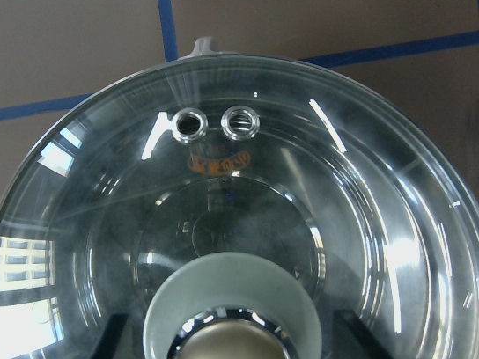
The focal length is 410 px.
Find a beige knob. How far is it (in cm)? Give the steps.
Pixel: (231, 353)
Opposite edges: (179, 354), (284, 354)
Apparent size = 284 - 179 = 105 px
Real size ≈ 3.4 cm
Depth = focal length × real size / apparent size = 410 × 3.4 / 105 = 13.3 cm
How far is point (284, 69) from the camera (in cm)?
18.9
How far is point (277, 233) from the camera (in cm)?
27.8
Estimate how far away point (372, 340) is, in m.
0.123
